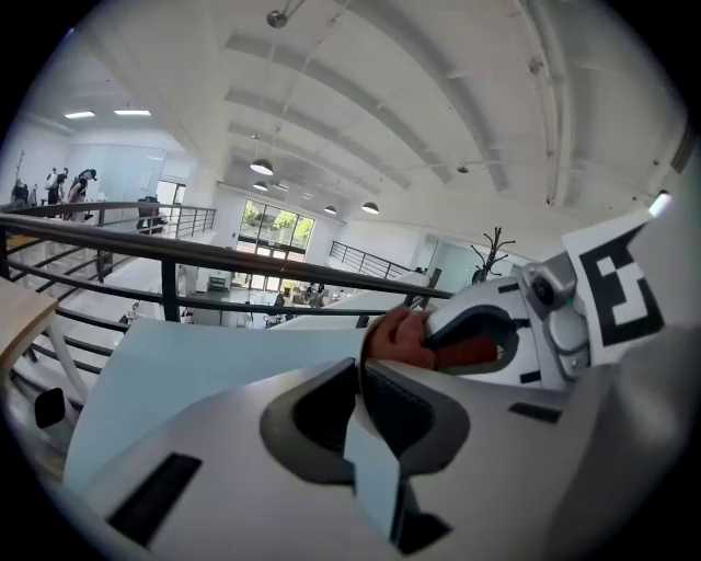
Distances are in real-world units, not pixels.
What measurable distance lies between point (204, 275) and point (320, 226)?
5.392 m

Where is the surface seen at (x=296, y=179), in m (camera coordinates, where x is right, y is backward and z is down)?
(-2.195, -5.639, -3.839)

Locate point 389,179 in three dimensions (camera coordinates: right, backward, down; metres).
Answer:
(1.119, -4.587, -3.063)

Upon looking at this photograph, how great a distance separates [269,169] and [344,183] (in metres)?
3.401

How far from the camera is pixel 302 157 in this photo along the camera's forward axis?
4222mm

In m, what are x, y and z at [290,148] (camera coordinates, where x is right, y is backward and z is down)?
(-1.828, -3.941, -3.819)

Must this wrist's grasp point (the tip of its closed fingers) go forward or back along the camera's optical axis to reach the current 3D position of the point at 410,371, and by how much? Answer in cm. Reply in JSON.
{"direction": "back", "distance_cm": 2.8}

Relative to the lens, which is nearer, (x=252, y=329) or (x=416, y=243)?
(x=252, y=329)

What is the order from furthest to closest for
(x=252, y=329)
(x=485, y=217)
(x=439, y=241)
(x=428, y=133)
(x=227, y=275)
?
(x=227, y=275) → (x=439, y=241) → (x=485, y=217) → (x=428, y=133) → (x=252, y=329)

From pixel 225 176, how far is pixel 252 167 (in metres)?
3.717

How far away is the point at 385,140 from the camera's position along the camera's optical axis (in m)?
3.119

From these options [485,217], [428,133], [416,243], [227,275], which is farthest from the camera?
[227,275]

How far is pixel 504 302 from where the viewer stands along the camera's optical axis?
0.094 metres

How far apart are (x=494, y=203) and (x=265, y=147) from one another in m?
6.523

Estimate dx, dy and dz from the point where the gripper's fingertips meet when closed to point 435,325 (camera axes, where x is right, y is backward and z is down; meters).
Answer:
(0.061, -0.017, -0.013)

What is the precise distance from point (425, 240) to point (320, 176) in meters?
4.417

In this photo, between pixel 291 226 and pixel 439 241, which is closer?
pixel 439 241

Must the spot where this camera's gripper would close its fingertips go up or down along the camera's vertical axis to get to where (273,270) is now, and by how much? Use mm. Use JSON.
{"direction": "up", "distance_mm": 86}

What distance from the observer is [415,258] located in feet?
15.760

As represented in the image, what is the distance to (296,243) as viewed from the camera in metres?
7.076

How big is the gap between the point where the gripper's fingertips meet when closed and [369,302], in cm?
289.6

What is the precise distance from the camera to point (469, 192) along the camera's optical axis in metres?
3.494

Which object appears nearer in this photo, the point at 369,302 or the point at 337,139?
the point at 369,302

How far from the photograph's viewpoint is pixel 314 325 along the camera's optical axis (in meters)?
2.384

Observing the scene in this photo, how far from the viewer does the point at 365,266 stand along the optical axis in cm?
622.6

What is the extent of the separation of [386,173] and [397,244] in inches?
88.32

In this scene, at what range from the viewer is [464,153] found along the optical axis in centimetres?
247.3
